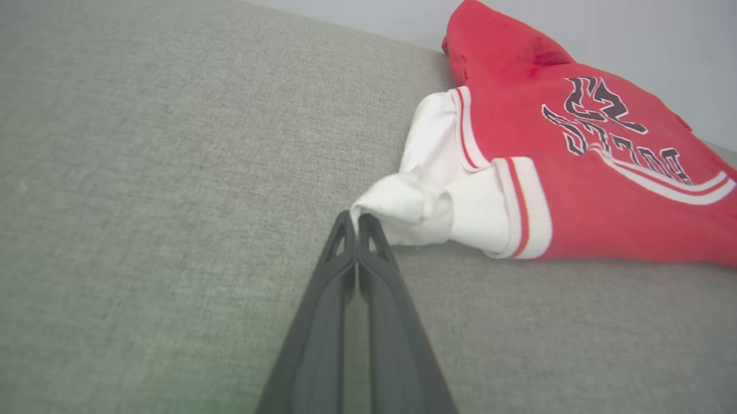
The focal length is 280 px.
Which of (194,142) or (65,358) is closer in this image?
(65,358)

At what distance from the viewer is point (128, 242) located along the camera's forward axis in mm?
108

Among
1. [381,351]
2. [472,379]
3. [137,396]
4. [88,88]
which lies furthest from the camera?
[88,88]

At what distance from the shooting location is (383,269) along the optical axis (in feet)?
0.245

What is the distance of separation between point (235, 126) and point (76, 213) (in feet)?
0.259

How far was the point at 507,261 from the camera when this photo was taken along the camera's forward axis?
0.458 feet

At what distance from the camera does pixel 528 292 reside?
0.132 metres

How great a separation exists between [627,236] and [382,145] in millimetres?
137

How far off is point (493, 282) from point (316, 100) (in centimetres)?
14.8

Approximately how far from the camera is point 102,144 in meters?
0.131

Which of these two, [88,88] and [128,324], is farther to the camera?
[88,88]

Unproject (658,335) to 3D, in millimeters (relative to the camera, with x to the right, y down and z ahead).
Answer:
(149, 70, 134)

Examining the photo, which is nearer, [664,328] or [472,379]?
[472,379]

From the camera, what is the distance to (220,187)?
13.0cm

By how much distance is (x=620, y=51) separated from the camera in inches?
17.66

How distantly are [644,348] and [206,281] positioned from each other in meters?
0.201

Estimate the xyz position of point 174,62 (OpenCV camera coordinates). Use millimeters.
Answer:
(-126, -89, 180)

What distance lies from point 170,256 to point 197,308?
24 mm

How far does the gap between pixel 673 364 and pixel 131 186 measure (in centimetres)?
26.9

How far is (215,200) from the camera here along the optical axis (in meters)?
0.125

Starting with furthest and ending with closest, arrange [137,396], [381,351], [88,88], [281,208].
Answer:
[88,88]
[281,208]
[137,396]
[381,351]

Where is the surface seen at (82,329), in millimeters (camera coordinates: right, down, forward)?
(-95, 44, 89)

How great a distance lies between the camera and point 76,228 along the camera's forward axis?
106mm
